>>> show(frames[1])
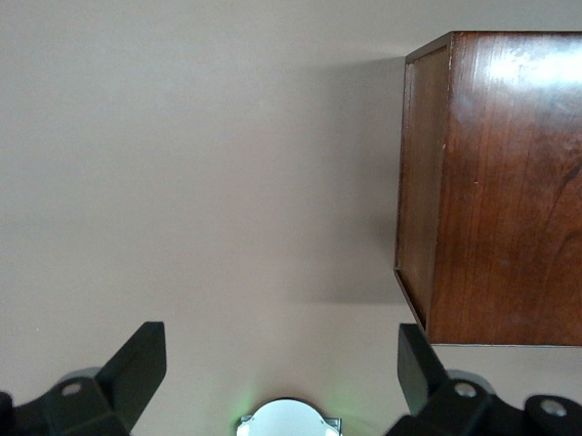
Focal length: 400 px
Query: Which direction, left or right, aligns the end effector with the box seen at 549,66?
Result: Right
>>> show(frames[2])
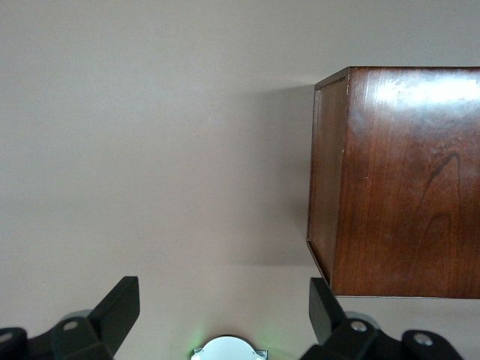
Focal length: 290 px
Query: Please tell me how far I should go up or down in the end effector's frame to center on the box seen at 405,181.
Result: 1.7 inches up
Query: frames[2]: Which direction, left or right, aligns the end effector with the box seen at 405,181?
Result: Right
